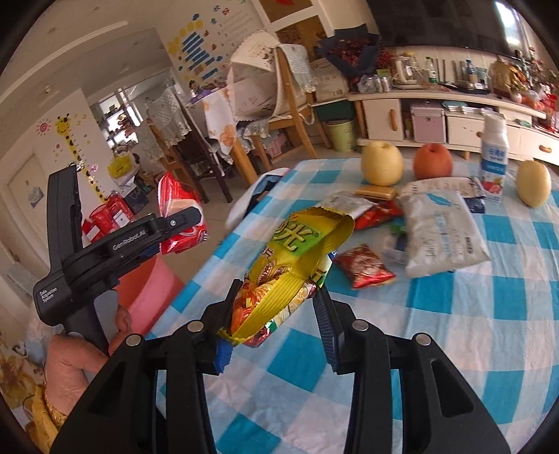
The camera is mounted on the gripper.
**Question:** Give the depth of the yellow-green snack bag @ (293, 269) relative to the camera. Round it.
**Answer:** I'd say 9 centimeters.

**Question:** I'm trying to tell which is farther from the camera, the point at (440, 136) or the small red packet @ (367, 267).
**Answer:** It's the point at (440, 136).

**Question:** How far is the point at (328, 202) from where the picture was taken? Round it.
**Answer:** The depth is 35 centimeters.

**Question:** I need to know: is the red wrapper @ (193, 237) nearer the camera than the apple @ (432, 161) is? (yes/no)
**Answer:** yes

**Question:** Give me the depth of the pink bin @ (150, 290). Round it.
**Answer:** Somewhere near 29 centimeters.

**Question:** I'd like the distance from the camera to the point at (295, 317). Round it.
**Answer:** About 23 centimeters from the camera.

